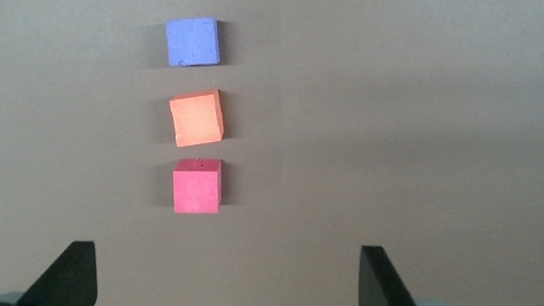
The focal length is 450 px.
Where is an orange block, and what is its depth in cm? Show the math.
Position in the image: (196, 119)
Edge pixels: (193, 92), (201, 143)
Size in the image = sqrt((201 - 193)^2 + (143 - 92)^2) = 52 px
Physical size: about 6.9 cm
Distance from the camera = focal length * physical size / size in the image = 450 * 6.9 / 52 = 59.7 cm
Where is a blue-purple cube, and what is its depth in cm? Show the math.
Position in the image: (192, 40)
Edge pixels: (166, 44), (218, 40)
Size in the image = sqrt((218 - 166)^2 + (44 - 40)^2) = 52 px
Physical size: about 6.7 cm
Distance from the camera = focal length * physical size / size in the image = 450 * 6.7 / 52 = 58.0 cm
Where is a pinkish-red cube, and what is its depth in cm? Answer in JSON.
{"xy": [196, 187], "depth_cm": 60.3}
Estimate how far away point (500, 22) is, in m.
0.632
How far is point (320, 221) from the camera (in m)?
0.671
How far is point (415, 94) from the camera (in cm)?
64.6
